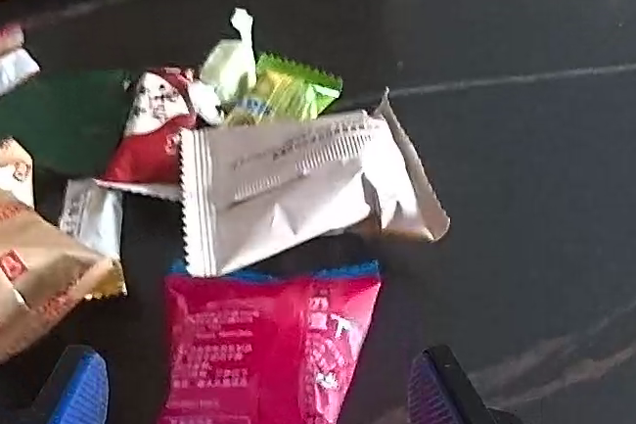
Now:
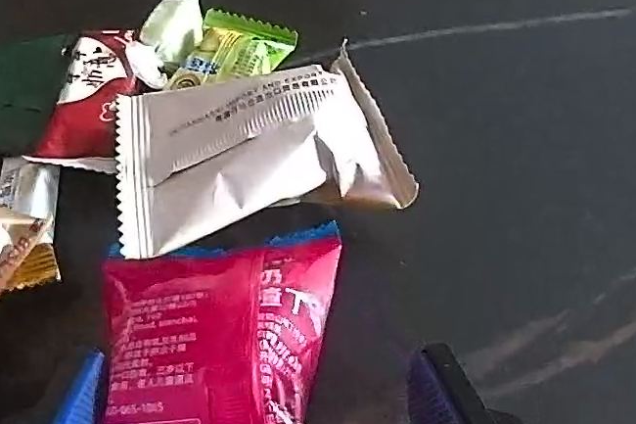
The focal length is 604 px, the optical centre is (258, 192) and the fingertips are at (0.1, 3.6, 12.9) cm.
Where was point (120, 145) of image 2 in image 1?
[185, 174]
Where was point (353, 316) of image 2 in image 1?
[388, 342]
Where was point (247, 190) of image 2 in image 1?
[300, 220]
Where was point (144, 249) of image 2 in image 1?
[208, 267]
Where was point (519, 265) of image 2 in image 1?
[534, 294]
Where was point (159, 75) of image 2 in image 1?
[217, 113]
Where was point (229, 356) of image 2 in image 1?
[279, 366]
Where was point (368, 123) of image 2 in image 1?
[407, 165]
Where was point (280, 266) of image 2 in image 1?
[326, 295]
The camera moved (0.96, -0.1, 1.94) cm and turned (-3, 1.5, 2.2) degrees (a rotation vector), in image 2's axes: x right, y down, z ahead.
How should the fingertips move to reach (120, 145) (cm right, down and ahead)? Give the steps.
In image 1: (185, 174)
Lens distortion: small
With the camera's turn undone = (185, 174) rotated by (3, -1.5, -2.2) degrees = (167, 145)
Parallax in x = 167 - 120 = 47 px
Pixels from centre = 167 - 258 = -91 px
Depth = (focal length × move right - pixels from centre × move ahead) / parallax = (604 × 0.96 - (-91) × 1.94) / 47 = (579.84 - (-176.54)) / 47 = 756.38 / 47 = 16.1 cm
Right of the camera = (x - centre x) × depth / focal length = (120 - 258) × 16.1 / 604 = -3.7 cm
Down from the camera = (y - centre y) × depth / focal length = (145 - 192) × 16.1 / 604 = -1.3 cm
From the fingertips = (right, down, depth) - fingertips = (-3.7, -1.3, 16.1) - (0.1, 3.6, 12.9) = (-3.8, -4.9, 3.2) cm
Is that point where the fingertips would close? no
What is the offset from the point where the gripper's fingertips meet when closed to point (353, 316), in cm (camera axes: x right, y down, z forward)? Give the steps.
In image 1: (388, 342)
Lens distortion: too large to triangulate
Depth by eye ≈ 13.7 cm
Right of the camera = (x - centre x) × depth / focal length = (353 - 258) × 13.7 / 604 = 2.2 cm
Down from the camera = (y - centre y) × depth / focal length = (316 - 192) × 13.7 / 604 = 2.8 cm
From the fingertips = (right, down, depth) - fingertips = (2.2, 2.8, 13.7) - (0.1, 3.6, 12.9) = (2.1, -0.8, 0.8) cm
Is that point where the fingertips would close? maybe
